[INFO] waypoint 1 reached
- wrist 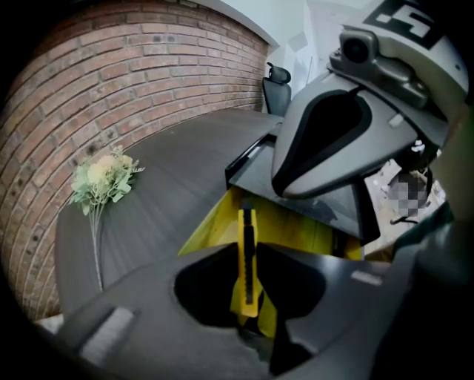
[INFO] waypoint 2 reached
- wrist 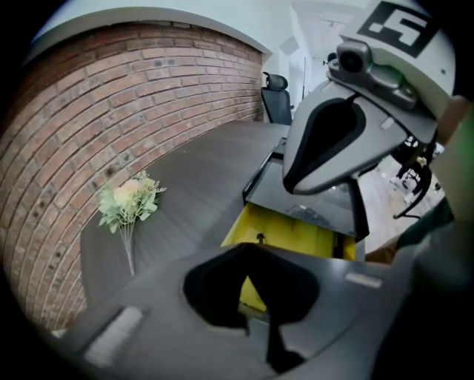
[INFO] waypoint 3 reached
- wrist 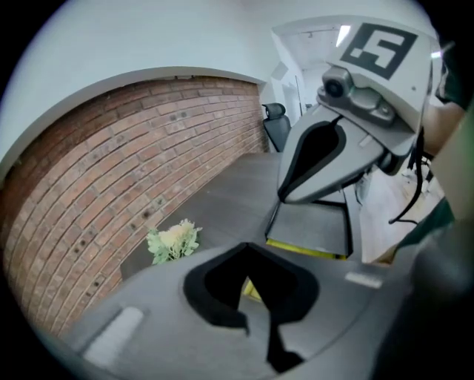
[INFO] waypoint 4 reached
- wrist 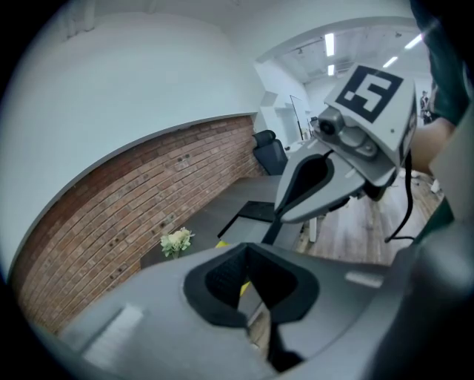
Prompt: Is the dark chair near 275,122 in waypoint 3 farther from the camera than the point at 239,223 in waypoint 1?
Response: Yes.

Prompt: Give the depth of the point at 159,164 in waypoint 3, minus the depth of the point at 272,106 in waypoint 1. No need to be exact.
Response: -0.27 m.

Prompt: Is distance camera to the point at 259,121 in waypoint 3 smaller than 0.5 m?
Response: No.

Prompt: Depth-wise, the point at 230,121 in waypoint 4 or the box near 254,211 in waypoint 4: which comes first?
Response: The box near 254,211 in waypoint 4.

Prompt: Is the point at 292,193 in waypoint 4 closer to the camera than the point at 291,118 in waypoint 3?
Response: Yes.

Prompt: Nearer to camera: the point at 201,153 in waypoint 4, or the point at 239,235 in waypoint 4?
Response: The point at 239,235 in waypoint 4.

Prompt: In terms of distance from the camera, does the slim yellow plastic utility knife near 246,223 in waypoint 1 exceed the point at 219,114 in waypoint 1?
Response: No.

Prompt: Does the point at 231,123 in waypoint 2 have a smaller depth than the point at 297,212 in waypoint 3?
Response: No.

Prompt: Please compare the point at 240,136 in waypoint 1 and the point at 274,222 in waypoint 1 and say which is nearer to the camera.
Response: The point at 274,222 in waypoint 1.

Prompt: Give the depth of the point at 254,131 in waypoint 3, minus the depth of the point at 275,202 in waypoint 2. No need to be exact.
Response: 0.93 m.

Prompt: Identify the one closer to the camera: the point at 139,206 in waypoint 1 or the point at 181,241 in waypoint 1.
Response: The point at 181,241 in waypoint 1.

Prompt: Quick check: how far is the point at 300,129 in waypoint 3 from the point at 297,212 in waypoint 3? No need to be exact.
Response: 0.24 m.

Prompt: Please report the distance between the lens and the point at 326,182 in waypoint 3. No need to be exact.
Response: 0.08 m.

